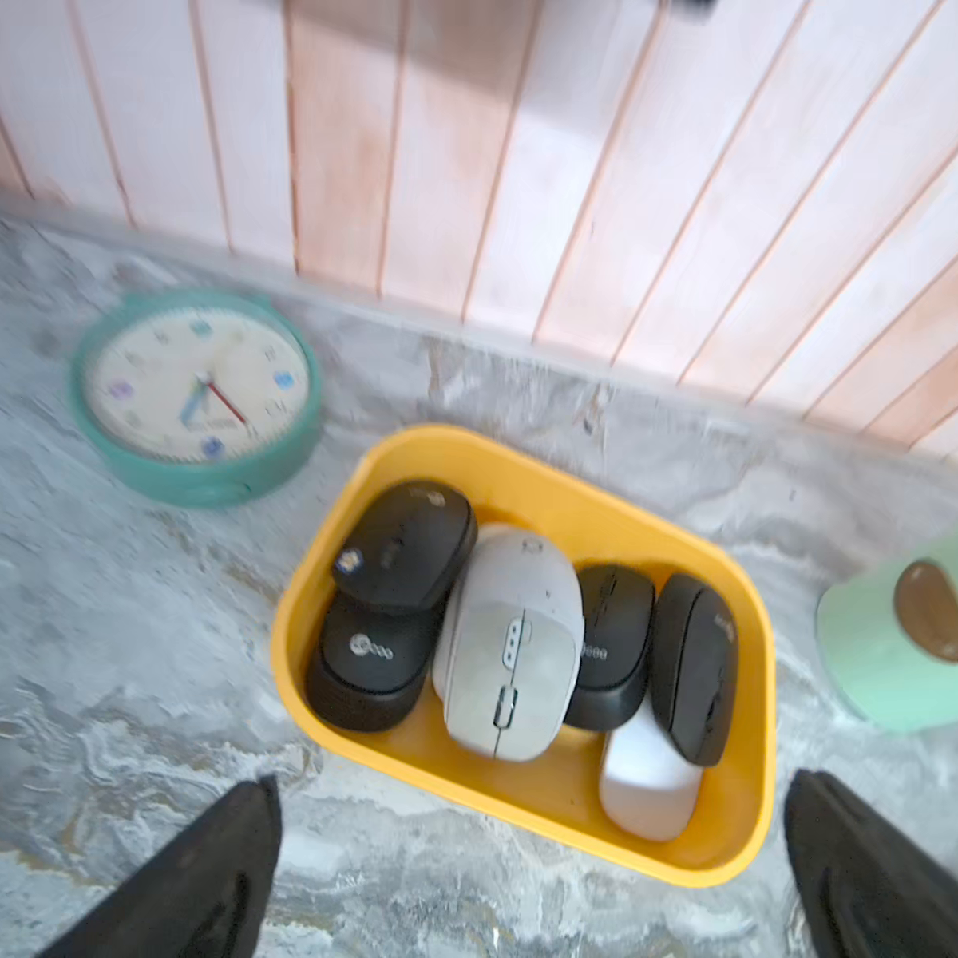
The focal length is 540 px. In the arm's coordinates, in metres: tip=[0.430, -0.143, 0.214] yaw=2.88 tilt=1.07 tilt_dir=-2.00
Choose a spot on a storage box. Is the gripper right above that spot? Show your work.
Storage box: at (528, 484)
Spot straight below the gripper: (407, 836)
Error right in the picture ≈ 0.042 m
Error up in the picture ≈ 0.160 m
Picture right, in the arm's axes = (cos(yaw), sin(yaw)) = (cos(2.88), sin(2.88)) = (-0.966, 0.259)
Picture up, in the arm's axes = (-sin(yaw), cos(yaw)) = (-0.259, -0.966)
Move = error right × picture right + error up × picture up = 0.042 × (-0.966, 0.259) + 0.160 × (-0.259, -0.966) = (-0.082, -0.144) m
Goal = tip + move = (0.430, -0.143) + (-0.082, -0.144) = (0.348, -0.287) m
Distance to move = √((-0.082)² + (-0.144)²) = 0.166 m
Lined up (within 0.02 m)? 0.166 ≥ 0.02, so no
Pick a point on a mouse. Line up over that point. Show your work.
Mouse: at (508, 648)
Spot straight below the gripper: (407, 836)
Error right in the picture ≈ 0.030 m
Error up in the picture ≈ 0.068 m
Picture right, in the arm's axes = (cos(yaw), sin(yaw)) = (cos(2.88), sin(2.88)) = (-0.966, 0.259)
Picture up, in the arm's axes = (-sin(yaw), cos(yaw)) = (-0.259, -0.966)
Move = error right × picture right + error up × picture up = 0.030 × (-0.966, 0.259) + 0.068 × (-0.259, -0.966) = (-0.047, -0.058) m
Goal = tip + move = (0.430, -0.143) + (-0.047, -0.058) = (0.383, -0.201) m
Distance to move = √((-0.047)² + (-0.058)²) = 0.075 m
Lined up already (within 0.02 m)? 0.075 ≥ 0.02, so no
